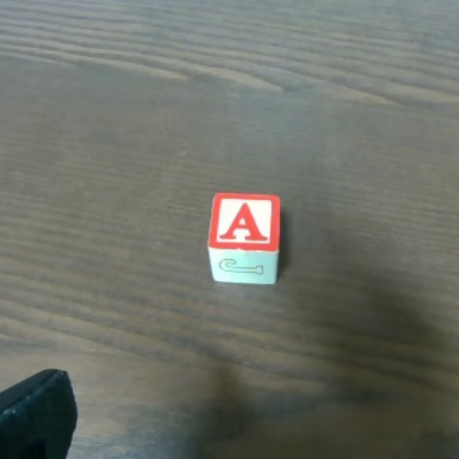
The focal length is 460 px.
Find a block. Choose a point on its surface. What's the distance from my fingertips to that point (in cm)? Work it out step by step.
Where the fingertips would meet: pixel (274, 395), depth: about 9.5 cm
Block: pixel (242, 239), depth: about 19.3 cm
Forward = object depth - fingertip depth = 19.3 - 9.5 = 9.8 cm
Right of the fingertips: about -1.4 cm
Down from the fingertips: about -3.2 cm
Total distance = sqrt(forward^2 + right^2 + down^2) = sqrt(9.8^2 + (-1.4)^2 + (-3.2)^2) = 10.4 cm
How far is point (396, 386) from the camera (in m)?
0.194
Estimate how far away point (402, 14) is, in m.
0.345
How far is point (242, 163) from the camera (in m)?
0.257
